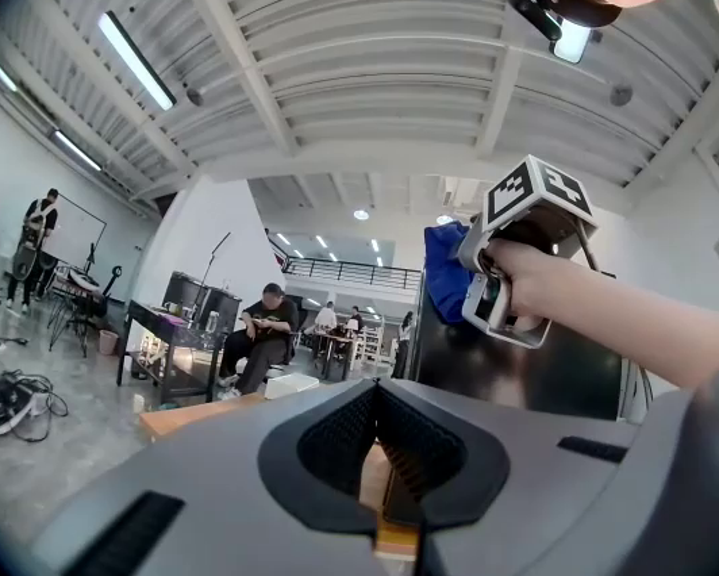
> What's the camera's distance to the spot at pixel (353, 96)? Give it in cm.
134.2 centimeters
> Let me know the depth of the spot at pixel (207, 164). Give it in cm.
227.0 centimeters
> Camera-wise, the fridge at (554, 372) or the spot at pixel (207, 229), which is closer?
the fridge at (554, 372)
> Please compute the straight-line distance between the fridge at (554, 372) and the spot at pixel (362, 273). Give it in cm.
549.2 centimeters
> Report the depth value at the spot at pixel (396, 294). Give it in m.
5.498 meters
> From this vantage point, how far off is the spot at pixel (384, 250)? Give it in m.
5.758 meters
